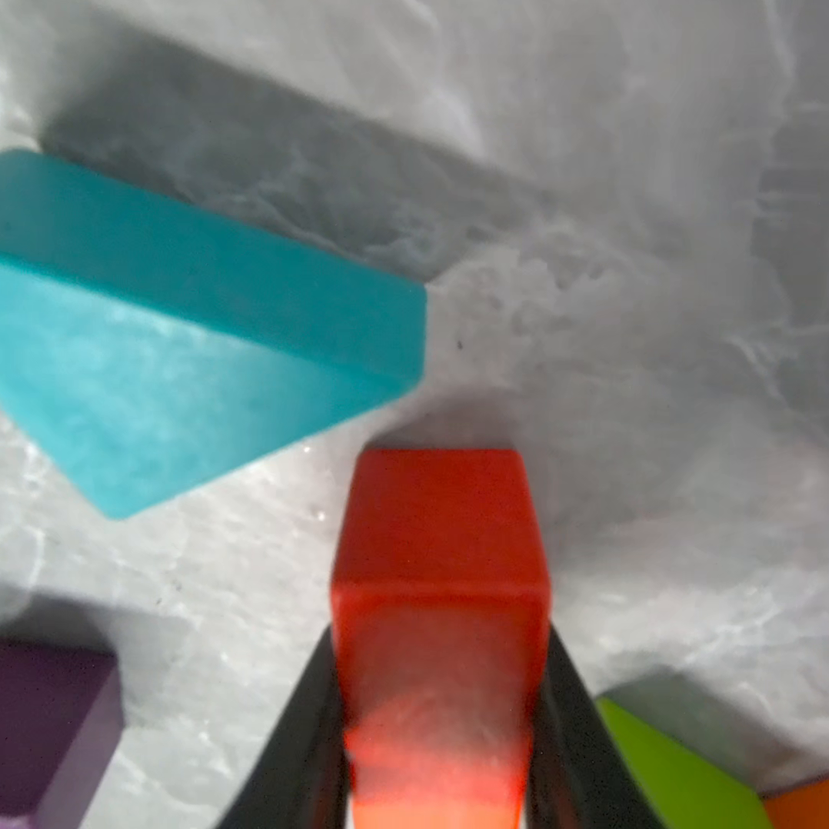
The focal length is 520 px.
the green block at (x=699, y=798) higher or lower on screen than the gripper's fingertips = Lower.
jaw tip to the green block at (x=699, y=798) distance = 0.08 metres.
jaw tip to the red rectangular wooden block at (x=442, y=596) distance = 0.04 metres.
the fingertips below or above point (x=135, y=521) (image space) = Below.
